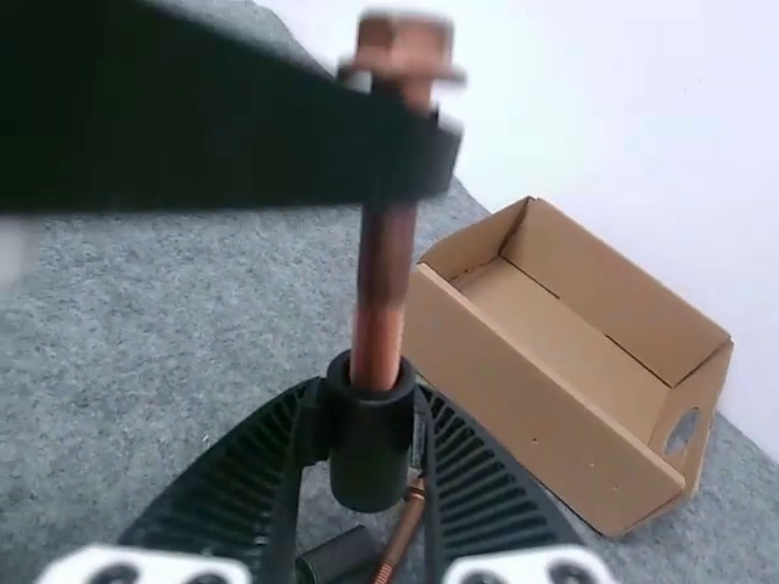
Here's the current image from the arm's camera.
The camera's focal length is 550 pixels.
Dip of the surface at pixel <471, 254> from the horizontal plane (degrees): 83
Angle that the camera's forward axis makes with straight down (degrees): 50
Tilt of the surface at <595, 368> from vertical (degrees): 89
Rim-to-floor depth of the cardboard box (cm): 6.6
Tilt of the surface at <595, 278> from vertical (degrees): 6
